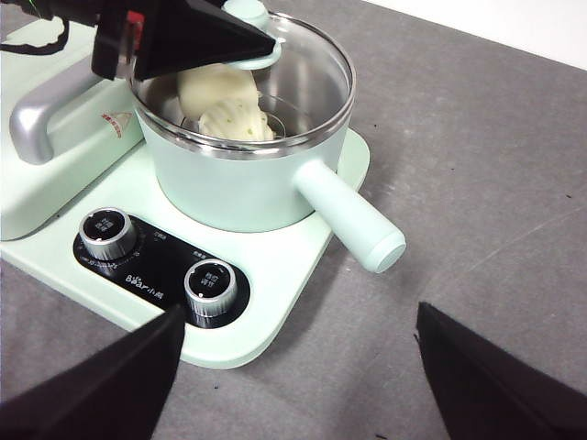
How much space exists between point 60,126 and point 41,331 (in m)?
0.15

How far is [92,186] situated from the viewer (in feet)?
1.07

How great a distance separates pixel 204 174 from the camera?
27.0 cm

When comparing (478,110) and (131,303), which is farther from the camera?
(478,110)

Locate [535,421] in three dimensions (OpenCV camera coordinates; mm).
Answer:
(39, 34, 70)

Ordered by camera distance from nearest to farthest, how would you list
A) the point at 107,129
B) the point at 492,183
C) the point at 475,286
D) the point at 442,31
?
the point at 107,129 → the point at 475,286 → the point at 492,183 → the point at 442,31

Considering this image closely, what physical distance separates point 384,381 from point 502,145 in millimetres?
327

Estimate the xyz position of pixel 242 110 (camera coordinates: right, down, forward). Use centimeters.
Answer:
(-4.2, -7.9, 30.1)

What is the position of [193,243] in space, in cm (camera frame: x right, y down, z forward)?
(-8.0, 1.8, 30.5)

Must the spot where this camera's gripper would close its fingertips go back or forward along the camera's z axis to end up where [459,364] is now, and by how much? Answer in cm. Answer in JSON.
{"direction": "back", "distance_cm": 2.9}

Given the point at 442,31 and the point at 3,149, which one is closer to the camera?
the point at 3,149

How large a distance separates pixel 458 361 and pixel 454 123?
0.47 m

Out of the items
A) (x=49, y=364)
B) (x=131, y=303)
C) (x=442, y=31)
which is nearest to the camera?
(x=131, y=303)

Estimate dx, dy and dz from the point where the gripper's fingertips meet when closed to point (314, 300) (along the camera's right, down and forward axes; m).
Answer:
(0.010, 0.039, 0.223)

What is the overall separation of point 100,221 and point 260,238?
111 mm

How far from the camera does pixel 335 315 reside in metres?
0.34

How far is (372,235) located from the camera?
0.797ft

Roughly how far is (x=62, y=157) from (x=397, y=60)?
0.45 metres

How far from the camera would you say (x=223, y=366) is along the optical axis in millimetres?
259

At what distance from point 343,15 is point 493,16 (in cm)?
22.5

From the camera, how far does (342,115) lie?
0.27 meters

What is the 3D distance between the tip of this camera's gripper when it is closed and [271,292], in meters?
0.17

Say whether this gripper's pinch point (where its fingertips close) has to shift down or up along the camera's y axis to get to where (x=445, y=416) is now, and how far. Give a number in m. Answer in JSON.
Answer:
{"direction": "down", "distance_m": 0.020}

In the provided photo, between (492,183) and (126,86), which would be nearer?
(126,86)

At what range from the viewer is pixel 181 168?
0.28 m

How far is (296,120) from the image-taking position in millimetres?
356

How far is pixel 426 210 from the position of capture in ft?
1.37
